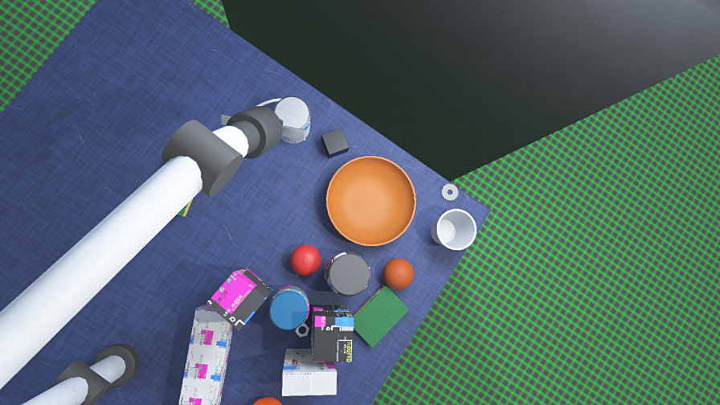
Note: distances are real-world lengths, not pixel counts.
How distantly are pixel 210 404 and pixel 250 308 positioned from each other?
0.825 feet

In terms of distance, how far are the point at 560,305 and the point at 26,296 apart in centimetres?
202.8

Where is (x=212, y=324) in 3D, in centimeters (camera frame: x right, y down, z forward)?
(-28.9, 23.8, 91.6)

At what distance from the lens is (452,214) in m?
1.012

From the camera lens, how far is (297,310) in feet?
2.934

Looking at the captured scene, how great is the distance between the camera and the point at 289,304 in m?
0.893

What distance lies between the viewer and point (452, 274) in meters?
1.986

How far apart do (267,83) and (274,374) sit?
632 mm

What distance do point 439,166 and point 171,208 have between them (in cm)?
131.8

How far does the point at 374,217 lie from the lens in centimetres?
104.0

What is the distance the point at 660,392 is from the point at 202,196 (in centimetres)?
212.9

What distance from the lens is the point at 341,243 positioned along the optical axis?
1.029 meters

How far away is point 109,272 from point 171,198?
0.092m

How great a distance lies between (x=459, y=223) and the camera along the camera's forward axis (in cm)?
103.3

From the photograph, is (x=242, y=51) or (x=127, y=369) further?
(x=242, y=51)

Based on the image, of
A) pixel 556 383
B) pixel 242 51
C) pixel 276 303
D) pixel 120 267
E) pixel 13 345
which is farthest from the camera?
pixel 556 383

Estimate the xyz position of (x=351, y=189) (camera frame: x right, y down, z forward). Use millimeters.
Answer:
(-19, -29, 1039)

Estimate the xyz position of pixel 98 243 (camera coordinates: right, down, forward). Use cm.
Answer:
(-24.7, 3.9, 44.2)

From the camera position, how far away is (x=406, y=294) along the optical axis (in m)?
1.035

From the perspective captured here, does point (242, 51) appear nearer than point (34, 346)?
No

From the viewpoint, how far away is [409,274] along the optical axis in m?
0.978

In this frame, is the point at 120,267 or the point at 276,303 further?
the point at 276,303

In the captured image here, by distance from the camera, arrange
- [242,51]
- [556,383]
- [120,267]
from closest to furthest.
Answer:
[120,267]
[242,51]
[556,383]
